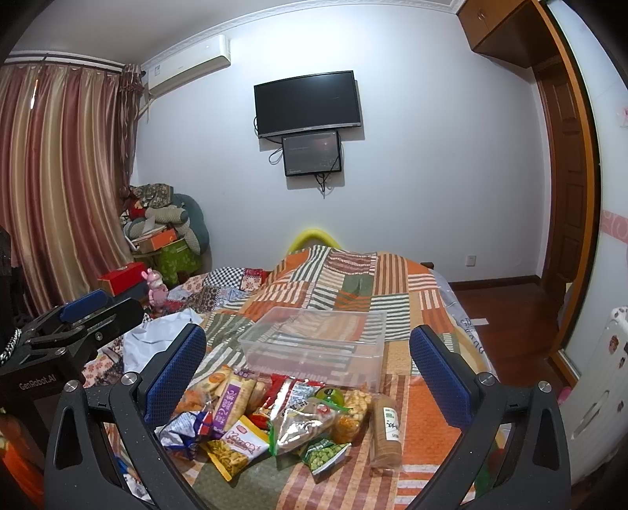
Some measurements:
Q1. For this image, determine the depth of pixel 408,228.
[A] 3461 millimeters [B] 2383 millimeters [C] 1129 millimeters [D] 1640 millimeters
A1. D

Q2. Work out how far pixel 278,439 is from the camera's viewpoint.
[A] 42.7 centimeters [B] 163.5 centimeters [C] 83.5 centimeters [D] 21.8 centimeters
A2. D

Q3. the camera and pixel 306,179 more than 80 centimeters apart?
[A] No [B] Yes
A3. B

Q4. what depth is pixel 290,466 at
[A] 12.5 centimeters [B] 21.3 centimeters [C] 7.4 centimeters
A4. B

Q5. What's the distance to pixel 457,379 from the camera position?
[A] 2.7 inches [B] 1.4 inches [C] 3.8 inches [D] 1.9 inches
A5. A

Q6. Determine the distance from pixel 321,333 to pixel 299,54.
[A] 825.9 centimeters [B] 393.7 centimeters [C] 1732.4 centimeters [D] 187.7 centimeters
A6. D

